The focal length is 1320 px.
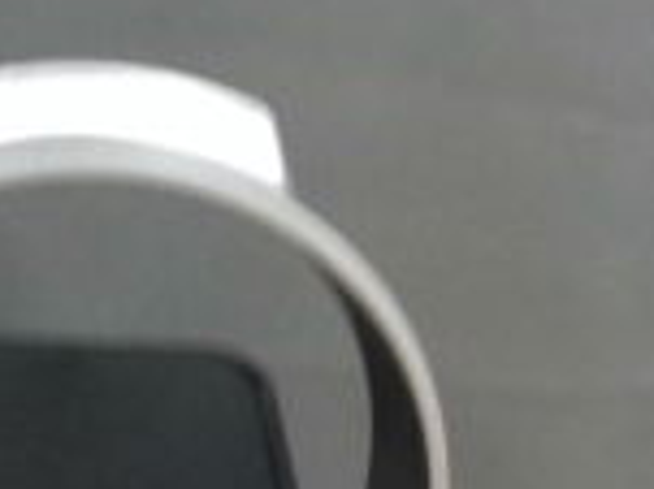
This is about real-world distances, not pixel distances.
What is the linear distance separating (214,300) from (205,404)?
192mm

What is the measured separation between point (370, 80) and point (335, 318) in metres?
0.10

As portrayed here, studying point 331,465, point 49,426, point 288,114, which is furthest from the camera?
point 331,465

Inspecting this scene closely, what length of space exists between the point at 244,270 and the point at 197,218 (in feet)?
0.11

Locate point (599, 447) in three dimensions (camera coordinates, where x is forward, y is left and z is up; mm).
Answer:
(622, -129, -96)

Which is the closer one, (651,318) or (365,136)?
(365,136)

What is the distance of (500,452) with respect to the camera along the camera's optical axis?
60.7cm

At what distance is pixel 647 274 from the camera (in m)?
0.59

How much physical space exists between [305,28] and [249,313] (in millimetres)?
121

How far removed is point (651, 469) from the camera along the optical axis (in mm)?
636

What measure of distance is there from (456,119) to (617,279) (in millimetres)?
113

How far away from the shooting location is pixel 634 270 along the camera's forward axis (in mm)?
589

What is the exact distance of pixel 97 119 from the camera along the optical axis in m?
0.20

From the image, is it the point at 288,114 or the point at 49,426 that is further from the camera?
the point at 288,114

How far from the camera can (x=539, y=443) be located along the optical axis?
0.61 m

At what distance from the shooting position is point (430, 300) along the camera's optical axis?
1.864 ft

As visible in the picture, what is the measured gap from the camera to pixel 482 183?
55.3 cm

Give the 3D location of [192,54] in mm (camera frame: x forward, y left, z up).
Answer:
(495, 50, 71)

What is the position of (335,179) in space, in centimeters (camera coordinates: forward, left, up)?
(53.5, -0.4, 2.6)

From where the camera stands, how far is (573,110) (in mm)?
551

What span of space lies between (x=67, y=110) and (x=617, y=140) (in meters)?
0.40

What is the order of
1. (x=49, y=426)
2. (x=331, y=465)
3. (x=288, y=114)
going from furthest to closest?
(x=331, y=465), (x=288, y=114), (x=49, y=426)
